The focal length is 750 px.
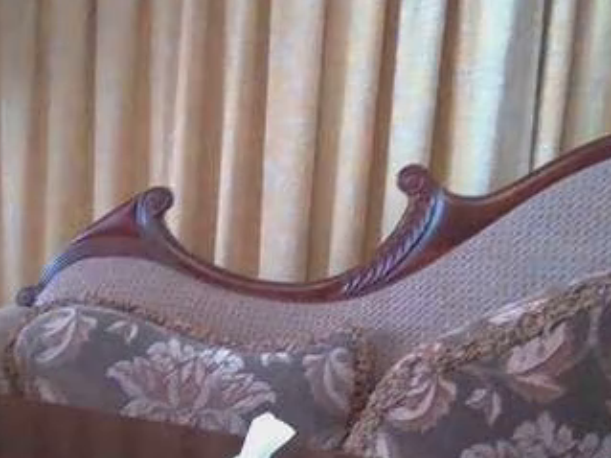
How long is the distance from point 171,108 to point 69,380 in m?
1.026

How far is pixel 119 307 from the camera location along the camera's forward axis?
1.471m

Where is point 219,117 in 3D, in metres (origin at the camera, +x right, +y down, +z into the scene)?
(-0.249, -0.315, 2.178)

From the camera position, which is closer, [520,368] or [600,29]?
[520,368]

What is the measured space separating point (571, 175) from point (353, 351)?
0.524m

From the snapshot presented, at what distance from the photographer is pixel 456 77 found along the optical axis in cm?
199.4

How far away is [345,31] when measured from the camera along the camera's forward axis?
2.074 meters

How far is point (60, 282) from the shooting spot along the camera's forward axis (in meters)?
1.658

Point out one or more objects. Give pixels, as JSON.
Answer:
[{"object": "small white paper scrap", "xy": [261, 439]}]

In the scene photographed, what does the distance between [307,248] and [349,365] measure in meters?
0.774

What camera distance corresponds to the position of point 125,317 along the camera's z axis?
144.7 centimetres

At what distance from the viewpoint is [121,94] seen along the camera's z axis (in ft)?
7.278

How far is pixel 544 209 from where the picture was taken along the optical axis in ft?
4.855

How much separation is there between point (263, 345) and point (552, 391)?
0.522m

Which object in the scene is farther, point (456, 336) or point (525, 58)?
point (525, 58)

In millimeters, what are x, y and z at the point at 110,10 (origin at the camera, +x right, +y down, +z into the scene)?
(-568, -633, 2207)

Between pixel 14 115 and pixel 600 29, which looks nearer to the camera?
pixel 600 29

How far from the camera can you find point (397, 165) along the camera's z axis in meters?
2.033
